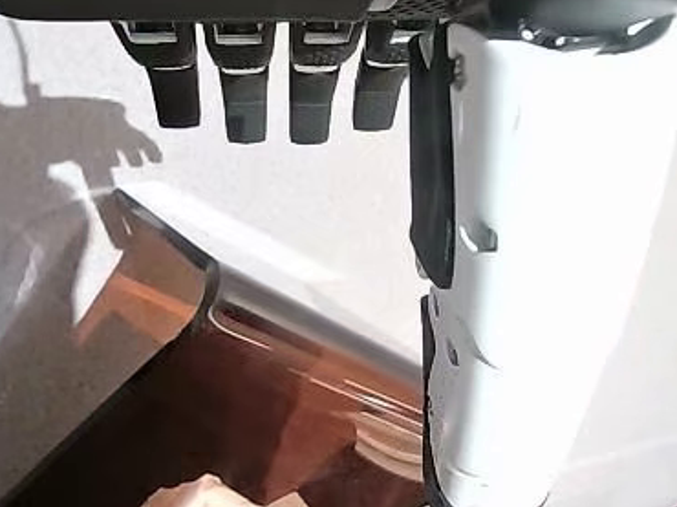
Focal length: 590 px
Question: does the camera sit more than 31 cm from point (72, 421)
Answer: yes

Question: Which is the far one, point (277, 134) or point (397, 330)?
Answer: point (397, 330)

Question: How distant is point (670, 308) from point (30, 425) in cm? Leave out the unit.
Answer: 115

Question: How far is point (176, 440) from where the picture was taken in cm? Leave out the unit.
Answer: 36

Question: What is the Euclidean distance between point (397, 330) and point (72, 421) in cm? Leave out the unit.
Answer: 44

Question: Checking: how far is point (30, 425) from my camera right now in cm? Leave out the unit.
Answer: 59

